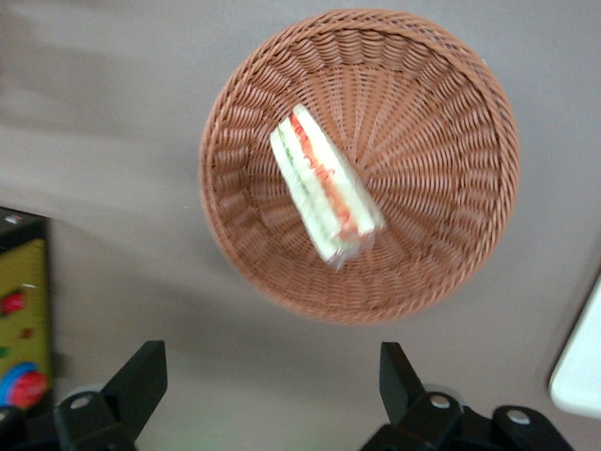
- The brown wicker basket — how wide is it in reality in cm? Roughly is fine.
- 29 cm
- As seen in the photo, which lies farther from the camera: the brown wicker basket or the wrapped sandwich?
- The brown wicker basket
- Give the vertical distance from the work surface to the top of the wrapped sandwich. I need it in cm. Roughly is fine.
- 13 cm
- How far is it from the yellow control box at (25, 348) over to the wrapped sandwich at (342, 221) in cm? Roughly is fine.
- 44 cm
